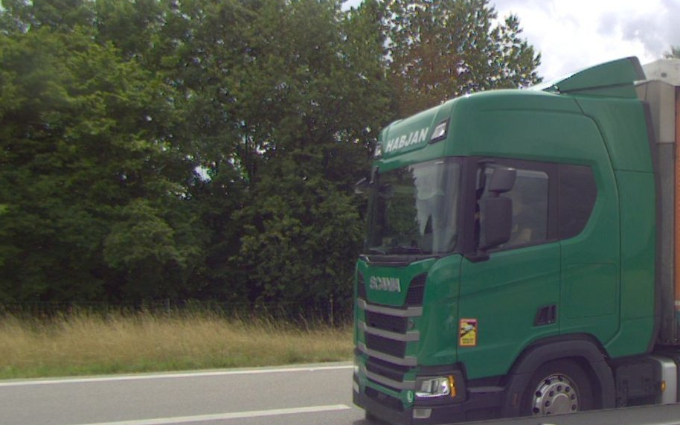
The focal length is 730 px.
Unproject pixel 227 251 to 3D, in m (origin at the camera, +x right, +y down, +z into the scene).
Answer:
(-4.52, 1.61, 31.67)

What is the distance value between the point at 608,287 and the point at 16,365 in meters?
11.1

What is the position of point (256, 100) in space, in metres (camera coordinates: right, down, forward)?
(-3.34, -4.45, 32.23)

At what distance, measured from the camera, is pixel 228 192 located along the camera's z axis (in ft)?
103

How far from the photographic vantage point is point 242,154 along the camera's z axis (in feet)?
121

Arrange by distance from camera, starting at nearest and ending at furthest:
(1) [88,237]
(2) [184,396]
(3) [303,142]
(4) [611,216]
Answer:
(4) [611,216] → (2) [184,396] → (1) [88,237] → (3) [303,142]

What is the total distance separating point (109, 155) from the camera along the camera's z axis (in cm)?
2958

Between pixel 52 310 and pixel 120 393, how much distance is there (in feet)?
84.8

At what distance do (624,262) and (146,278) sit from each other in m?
24.1

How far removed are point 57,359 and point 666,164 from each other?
46.5 ft

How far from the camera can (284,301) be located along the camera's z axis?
98.8 ft

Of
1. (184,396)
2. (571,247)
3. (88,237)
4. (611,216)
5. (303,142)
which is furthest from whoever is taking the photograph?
(303,142)

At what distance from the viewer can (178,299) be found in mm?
29902

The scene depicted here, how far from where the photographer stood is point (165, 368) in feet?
41.5

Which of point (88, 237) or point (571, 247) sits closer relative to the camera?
point (571, 247)

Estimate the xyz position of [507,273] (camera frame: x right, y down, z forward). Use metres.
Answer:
(1.80, 0.63, 7.68)

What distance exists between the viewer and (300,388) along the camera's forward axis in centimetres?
1039

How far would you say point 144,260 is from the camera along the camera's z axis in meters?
28.2

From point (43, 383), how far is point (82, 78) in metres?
20.0

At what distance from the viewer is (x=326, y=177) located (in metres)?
29.9

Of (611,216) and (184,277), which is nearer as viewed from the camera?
(611,216)

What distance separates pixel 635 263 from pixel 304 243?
21.8 meters

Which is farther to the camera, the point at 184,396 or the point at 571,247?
the point at 184,396
